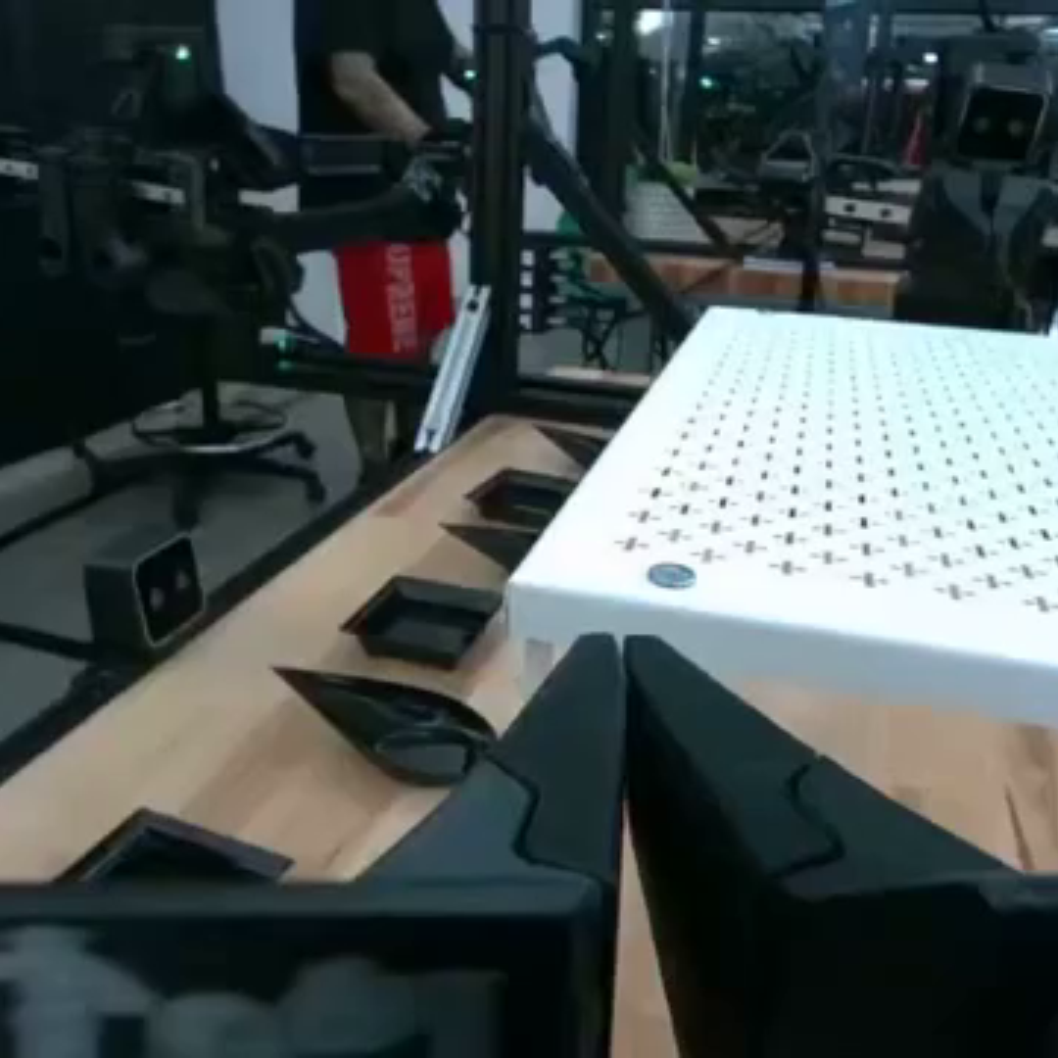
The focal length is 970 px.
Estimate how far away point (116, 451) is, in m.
2.84
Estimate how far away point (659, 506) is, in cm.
22.2
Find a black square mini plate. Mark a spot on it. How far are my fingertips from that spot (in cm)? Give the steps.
Where the fingertips would meet: at (645, 688), depth ≈ 10.9 cm
Black square mini plate: at (421, 621), depth ≈ 45.9 cm
Ahead = object depth − fingertip depth = 45.9 − 10.9 = 35.0 cm
Right of the fingertips ≈ -7.3 cm
Down from the fingertips ≈ 2.8 cm
Straight-line distance = √(ahead² + right² + down²) = √(35.0² + (-7.3)² + 2.8²) = 35.9 cm
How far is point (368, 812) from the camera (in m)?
0.35
